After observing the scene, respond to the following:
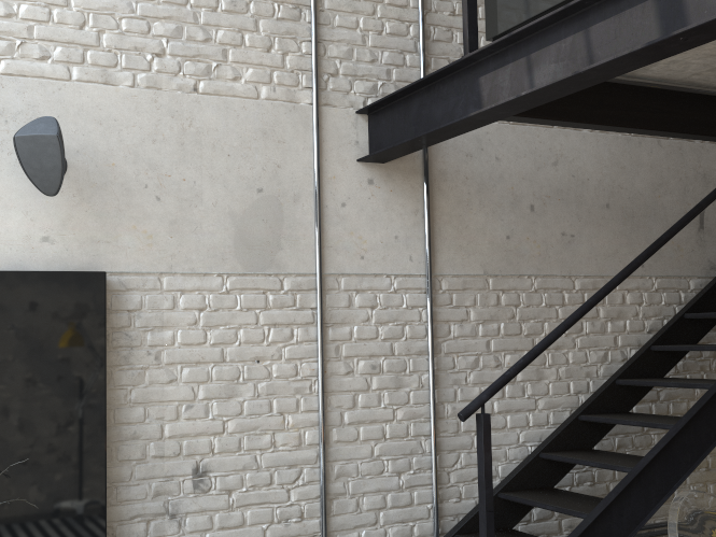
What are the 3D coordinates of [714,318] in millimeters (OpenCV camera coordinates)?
(1911, 266, 5030)

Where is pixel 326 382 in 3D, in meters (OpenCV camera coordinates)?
(-0.14, 0.52, 4.34)

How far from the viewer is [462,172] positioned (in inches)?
186

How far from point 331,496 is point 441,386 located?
2.47 feet

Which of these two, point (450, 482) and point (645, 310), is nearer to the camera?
point (450, 482)

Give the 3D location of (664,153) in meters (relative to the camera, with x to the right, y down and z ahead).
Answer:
(1.74, -0.65, 5.33)

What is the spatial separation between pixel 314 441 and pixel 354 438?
0.20 meters

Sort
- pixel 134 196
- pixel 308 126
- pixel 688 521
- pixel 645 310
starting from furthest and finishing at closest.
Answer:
pixel 645 310 > pixel 308 126 > pixel 134 196 > pixel 688 521

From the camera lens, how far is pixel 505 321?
4790mm

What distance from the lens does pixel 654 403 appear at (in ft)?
17.0

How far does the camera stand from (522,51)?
339 cm

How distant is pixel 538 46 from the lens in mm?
3298

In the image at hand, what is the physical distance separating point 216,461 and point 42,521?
0.74 meters

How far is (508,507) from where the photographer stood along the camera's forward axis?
4.45 m

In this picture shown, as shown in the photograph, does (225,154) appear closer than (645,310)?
Yes

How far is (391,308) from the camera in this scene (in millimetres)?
4513

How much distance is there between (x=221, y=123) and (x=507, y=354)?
1819 mm

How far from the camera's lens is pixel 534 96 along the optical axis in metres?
3.28

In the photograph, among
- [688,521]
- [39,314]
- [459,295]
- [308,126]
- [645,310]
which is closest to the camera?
[688,521]

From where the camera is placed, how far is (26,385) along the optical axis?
371 cm

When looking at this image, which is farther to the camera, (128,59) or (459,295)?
(459,295)

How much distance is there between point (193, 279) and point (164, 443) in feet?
2.29

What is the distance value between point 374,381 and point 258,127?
4.20 feet
